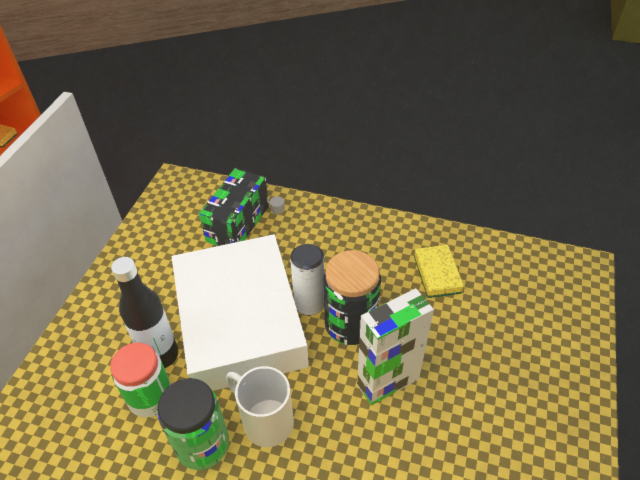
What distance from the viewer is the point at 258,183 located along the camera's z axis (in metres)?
1.130

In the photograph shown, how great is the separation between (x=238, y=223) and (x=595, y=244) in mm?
1523

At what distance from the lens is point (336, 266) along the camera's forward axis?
909 millimetres

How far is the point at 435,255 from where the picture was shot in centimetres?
108.0

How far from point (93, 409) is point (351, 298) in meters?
0.433

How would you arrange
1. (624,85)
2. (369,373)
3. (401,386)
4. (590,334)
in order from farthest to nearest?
(624,85)
(590,334)
(401,386)
(369,373)

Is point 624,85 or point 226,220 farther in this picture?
point 624,85

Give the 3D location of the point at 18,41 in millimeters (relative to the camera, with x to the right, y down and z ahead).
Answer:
(-1465, -964, 2910)

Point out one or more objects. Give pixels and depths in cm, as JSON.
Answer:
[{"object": "bottle", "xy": [144, 312], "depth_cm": 85.8}, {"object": "jar", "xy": [193, 423], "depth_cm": 76.2}]

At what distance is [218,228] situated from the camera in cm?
109.2

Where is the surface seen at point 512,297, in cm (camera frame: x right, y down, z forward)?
(33.6, 10.0, 104.5)

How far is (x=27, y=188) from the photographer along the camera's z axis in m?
1.172

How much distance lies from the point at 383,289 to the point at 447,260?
0.416ft

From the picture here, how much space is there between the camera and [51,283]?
1.306 meters

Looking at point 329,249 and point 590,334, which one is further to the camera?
point 329,249

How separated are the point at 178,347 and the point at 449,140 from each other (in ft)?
5.936

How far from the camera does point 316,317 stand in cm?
102.6

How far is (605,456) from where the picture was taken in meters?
0.859
